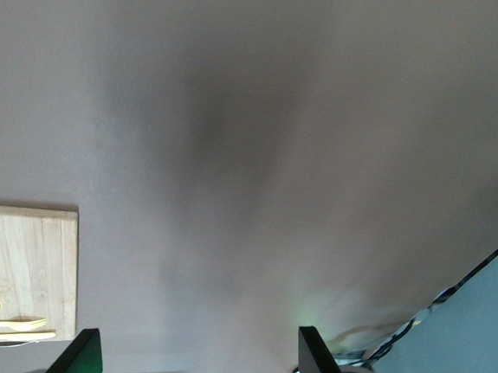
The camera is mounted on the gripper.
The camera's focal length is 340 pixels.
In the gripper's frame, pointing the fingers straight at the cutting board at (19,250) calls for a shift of 27 centimetres to the left and 3 centimetres down.
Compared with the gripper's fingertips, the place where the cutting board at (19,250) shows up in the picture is higher.
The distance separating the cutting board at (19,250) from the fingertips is 40 centimetres.
